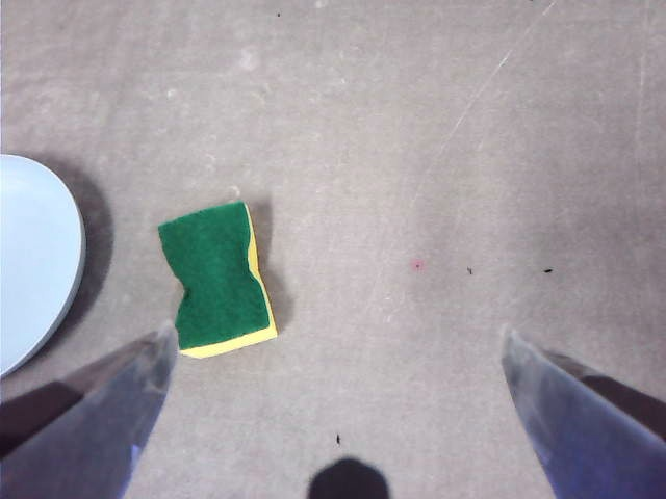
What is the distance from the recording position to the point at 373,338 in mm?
338

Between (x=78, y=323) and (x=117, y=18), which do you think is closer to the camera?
(x=78, y=323)

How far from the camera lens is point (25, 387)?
1.181ft

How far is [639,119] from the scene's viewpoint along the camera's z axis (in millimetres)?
364

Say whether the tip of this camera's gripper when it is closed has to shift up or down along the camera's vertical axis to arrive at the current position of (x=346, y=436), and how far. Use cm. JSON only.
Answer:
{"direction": "down", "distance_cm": 10.2}

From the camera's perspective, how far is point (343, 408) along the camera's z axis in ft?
1.065

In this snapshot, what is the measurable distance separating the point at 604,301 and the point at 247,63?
353mm

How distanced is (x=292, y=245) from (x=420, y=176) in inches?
4.55

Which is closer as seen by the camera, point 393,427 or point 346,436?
point 393,427

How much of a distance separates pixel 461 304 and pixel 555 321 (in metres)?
0.063

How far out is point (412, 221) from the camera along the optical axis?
0.362 metres

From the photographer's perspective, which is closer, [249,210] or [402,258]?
[402,258]

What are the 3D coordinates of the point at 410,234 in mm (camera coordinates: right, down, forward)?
(53, -10, 359)

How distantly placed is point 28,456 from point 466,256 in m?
0.319

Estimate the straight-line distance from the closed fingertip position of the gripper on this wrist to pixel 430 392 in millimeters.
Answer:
211

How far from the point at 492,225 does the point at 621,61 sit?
17.8 centimetres

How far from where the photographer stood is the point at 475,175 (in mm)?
367

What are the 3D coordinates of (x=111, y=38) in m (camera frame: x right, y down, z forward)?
(-0.224, -0.205, 0.461)

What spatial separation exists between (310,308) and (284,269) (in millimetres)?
37

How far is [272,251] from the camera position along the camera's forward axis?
1.211 feet

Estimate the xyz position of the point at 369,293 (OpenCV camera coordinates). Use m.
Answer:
(0.021, 0.034, 0.349)

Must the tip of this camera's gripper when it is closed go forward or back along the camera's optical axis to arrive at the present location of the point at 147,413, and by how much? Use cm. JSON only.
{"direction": "back", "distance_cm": 4.2}

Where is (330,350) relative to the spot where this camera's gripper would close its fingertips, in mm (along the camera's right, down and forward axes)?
(-8, 49, 205)

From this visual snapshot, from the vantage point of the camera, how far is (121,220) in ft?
1.295

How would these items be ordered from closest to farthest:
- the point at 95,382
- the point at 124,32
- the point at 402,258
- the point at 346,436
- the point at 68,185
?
the point at 95,382 → the point at 346,436 → the point at 402,258 → the point at 68,185 → the point at 124,32

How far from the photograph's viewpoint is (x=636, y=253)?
1.091ft

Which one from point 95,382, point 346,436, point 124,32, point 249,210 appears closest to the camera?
point 95,382
